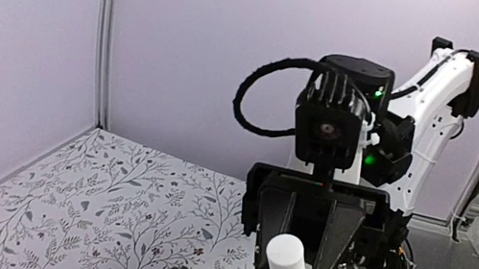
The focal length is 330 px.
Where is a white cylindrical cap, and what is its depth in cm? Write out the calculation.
Location: (285, 249)
Edges: (268, 264), (303, 262)
Apparent size = sqrt((303 - 268)^2 + (264 - 262)^2) = 35 px
True size: about 1.5 cm
Depth = focal length * true size / apparent size = 330 * 1.5 / 35 = 14.1 cm
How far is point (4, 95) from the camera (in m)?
0.536
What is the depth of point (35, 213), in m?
0.499
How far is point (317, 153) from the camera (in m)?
0.185
